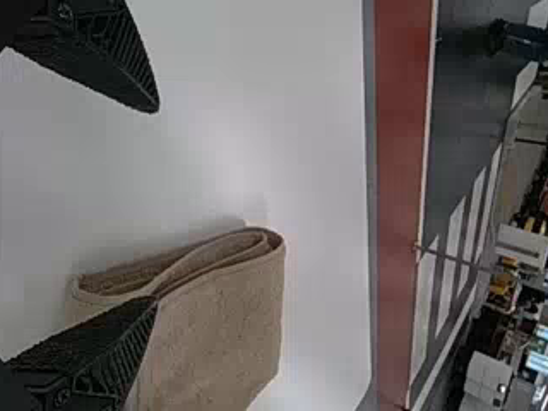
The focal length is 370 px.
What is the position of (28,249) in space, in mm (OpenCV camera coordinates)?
(-154, 28, 245)

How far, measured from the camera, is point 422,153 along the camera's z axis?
2988 millimetres

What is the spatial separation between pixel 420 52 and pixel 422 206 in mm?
1348

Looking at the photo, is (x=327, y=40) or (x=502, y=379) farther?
(x=502, y=379)

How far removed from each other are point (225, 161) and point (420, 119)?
2.808m

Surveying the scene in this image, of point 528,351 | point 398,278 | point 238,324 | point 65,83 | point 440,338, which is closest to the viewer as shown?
point 65,83

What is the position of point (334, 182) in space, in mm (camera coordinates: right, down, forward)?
(84, -32, 504)

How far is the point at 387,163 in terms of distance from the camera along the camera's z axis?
8.450 feet

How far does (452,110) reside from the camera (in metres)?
3.286

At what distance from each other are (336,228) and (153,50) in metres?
0.355

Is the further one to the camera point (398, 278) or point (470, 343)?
point (470, 343)

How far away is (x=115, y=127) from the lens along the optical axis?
0.267 m

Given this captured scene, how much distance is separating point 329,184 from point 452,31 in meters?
3.039

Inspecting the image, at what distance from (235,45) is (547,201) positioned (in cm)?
961.6

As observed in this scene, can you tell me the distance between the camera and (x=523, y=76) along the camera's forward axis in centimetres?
564.6

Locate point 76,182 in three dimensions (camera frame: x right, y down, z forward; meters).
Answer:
(-0.130, -0.015, 0.257)

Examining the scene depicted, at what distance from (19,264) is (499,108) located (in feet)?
18.829

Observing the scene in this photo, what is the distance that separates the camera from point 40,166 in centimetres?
23.9

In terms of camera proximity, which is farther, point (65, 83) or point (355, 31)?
point (355, 31)

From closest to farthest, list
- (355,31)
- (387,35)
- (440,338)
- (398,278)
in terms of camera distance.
(355,31) < (387,35) < (398,278) < (440,338)

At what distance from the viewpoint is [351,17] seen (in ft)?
1.440

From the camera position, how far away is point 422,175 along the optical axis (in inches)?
121.85

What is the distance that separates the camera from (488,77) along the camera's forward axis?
3989 mm
